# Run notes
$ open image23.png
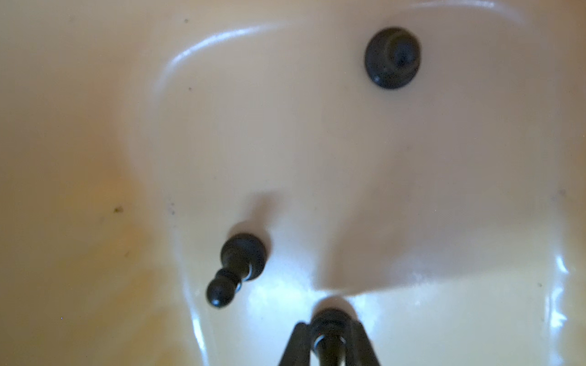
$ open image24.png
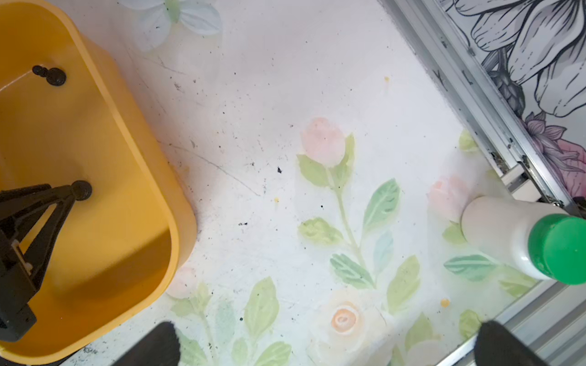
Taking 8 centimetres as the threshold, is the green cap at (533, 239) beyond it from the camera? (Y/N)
Y
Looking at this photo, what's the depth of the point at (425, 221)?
roughly 28.6 centimetres
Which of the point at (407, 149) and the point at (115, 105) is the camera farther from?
the point at (407, 149)
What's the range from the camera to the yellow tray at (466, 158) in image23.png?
roughly 8.8 centimetres
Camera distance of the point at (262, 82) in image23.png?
roughly 9.4 centimetres
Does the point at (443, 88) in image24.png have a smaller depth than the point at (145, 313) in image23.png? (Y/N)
N
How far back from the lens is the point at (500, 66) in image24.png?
roughly 29.6 centimetres
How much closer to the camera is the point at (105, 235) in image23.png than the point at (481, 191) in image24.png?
18.1 centimetres
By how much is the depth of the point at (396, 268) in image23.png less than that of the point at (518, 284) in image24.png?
17.5 centimetres
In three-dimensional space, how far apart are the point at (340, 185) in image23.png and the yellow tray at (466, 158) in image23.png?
roughly 4.0 centimetres
